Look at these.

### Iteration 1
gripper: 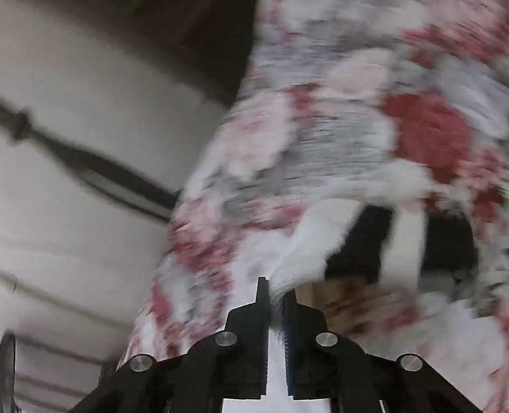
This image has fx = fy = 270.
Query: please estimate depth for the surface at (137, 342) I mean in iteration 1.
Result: 31 cm
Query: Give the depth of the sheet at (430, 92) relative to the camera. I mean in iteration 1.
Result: 14 cm

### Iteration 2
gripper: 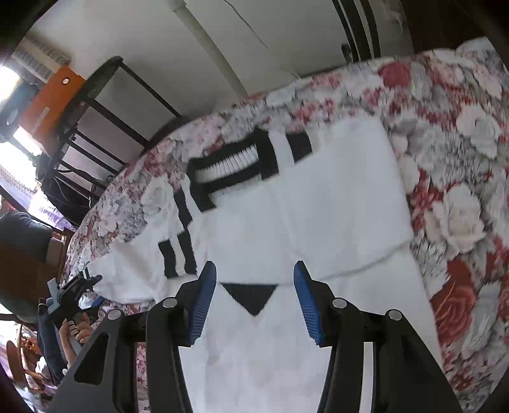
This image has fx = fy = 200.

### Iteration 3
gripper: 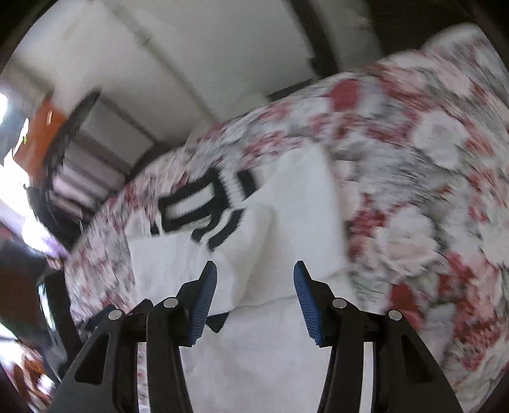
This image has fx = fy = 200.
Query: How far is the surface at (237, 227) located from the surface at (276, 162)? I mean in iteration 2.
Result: 10 cm
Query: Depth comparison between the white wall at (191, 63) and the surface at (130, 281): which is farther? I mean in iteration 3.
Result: the white wall at (191, 63)
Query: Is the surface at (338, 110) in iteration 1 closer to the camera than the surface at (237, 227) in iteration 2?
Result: yes
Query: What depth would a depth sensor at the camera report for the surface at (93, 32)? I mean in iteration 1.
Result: 53 cm
